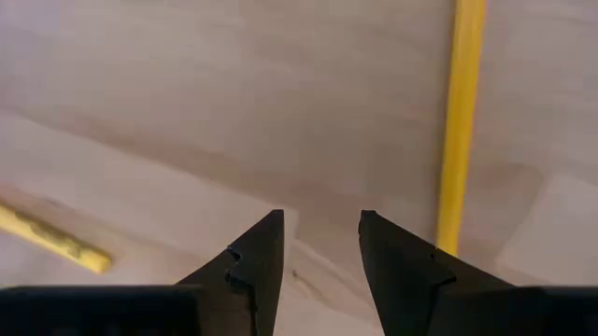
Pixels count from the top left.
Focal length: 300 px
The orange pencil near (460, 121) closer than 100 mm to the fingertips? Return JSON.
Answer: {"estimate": true}
